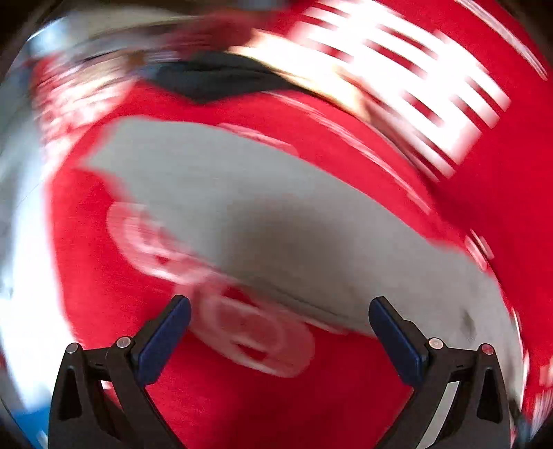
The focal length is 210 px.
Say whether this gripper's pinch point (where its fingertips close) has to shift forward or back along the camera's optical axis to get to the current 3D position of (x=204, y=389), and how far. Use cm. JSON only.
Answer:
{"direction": "back", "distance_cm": 3.4}

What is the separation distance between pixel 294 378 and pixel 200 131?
21.5 cm

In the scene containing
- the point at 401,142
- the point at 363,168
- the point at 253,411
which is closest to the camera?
the point at 253,411

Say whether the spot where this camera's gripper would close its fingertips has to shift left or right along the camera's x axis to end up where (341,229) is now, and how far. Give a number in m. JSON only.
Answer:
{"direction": "right", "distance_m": 0.052}

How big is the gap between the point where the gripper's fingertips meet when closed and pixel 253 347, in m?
0.039

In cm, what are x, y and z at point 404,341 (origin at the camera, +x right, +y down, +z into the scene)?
(5.1, 4.2, 6.7)

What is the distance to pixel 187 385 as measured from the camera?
0.311 ft

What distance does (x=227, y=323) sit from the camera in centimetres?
11.6

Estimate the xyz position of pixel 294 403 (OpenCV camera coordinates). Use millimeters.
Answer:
(10, 108, 105)

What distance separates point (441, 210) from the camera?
12.29 inches

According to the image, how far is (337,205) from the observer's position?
0.176 meters

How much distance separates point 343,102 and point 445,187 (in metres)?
0.231

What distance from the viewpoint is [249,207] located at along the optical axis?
0.499 ft

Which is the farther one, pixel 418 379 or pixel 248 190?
pixel 248 190

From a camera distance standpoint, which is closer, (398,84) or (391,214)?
(391,214)

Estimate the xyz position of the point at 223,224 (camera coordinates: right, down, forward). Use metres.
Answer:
(-0.037, -0.007, 0.141)

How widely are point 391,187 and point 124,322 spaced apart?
0.985 feet

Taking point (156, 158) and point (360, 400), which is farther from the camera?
point (156, 158)

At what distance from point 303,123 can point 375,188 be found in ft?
0.380

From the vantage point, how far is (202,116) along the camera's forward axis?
0.189 m

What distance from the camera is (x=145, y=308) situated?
10.7cm

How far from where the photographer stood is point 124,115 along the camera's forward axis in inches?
6.61

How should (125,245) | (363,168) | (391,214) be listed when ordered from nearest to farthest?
(125,245)
(391,214)
(363,168)

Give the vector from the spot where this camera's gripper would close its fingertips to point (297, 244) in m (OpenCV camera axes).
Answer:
(0.014, -0.028, 0.019)

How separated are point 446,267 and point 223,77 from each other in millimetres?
359

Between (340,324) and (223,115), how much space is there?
226 millimetres

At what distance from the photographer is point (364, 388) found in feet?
0.394
